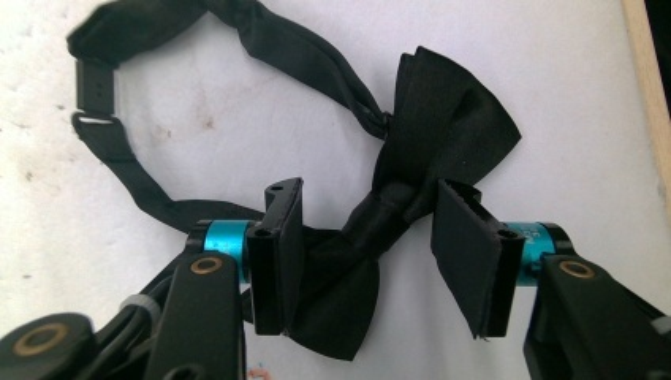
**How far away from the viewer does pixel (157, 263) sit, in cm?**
Around 12.5 centimetres

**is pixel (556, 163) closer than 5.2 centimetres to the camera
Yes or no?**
No

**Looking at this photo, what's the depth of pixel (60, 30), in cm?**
Around 12.1 centimetres

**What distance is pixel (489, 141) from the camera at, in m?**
Around 0.094 metres

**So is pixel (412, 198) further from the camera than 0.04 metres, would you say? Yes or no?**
Yes

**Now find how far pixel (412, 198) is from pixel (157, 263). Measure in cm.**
Around 9.5 centimetres

